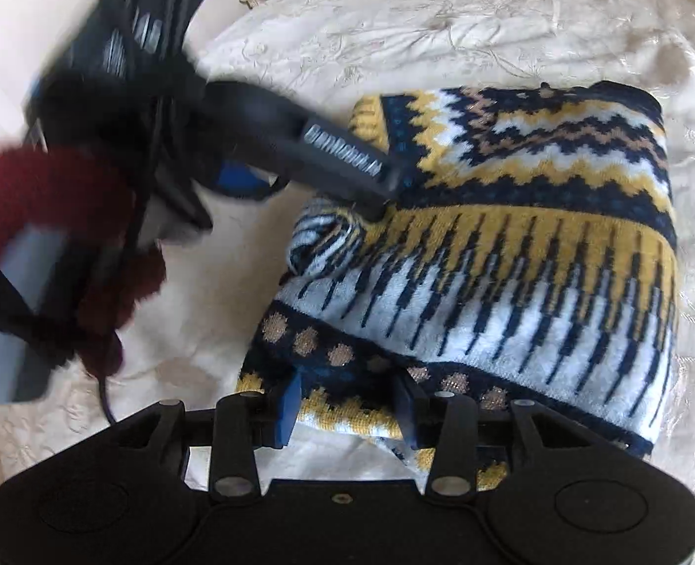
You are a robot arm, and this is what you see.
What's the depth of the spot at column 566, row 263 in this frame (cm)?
12.7
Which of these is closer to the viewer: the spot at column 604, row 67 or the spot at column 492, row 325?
spot at column 492, row 325
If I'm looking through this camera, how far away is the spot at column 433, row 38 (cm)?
33.3
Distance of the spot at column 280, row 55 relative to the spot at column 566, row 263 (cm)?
44.1
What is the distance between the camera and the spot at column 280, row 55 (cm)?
41.1
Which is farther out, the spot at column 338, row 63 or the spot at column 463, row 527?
spot at column 338, row 63
